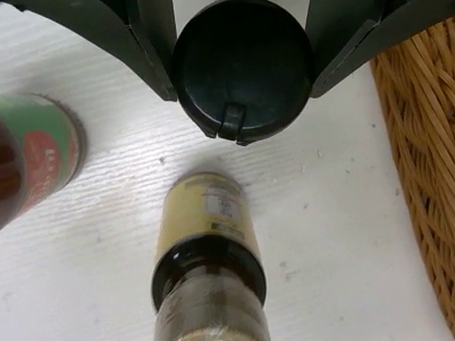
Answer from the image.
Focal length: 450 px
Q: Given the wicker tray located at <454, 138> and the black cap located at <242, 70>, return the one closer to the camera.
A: The black cap
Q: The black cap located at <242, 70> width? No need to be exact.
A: 4 centimeters
